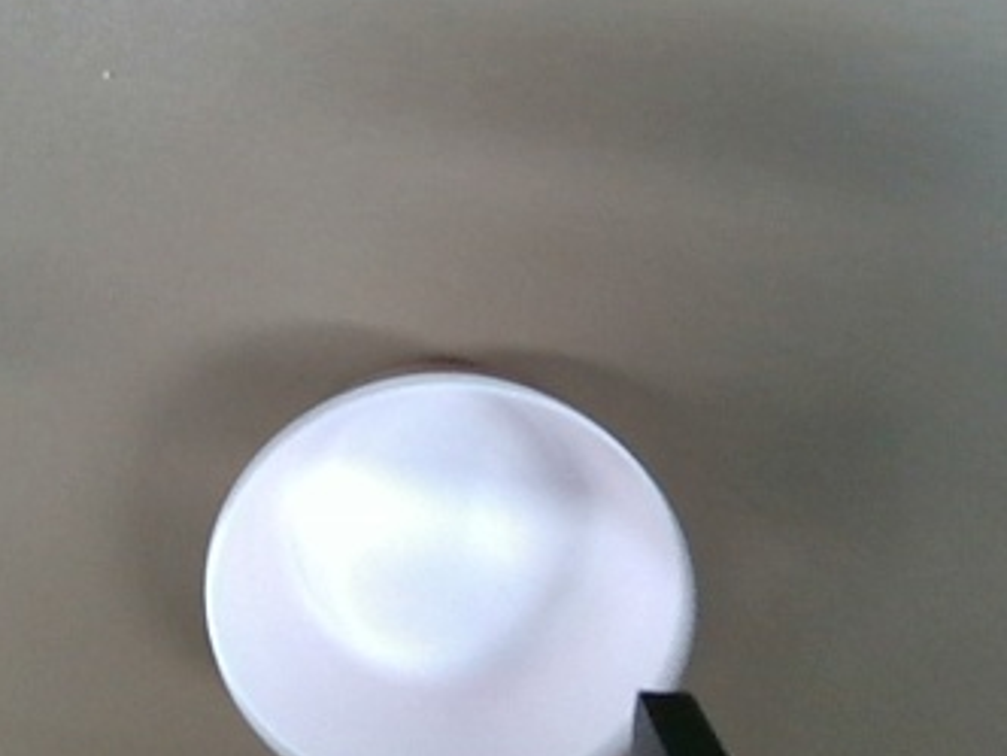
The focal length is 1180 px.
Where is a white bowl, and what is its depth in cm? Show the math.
Position in the image: (450, 590)
Edges: (207, 595), (693, 595)
Size in pixels = 693 - 207 = 486 px
Real size ≈ 12.6 cm
Depth = focal length * real size / size in pixels = 1180 * 12.6 / 486 = 30.6 cm
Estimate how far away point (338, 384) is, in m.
0.317
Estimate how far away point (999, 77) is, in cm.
28.9
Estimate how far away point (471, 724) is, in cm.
32.1
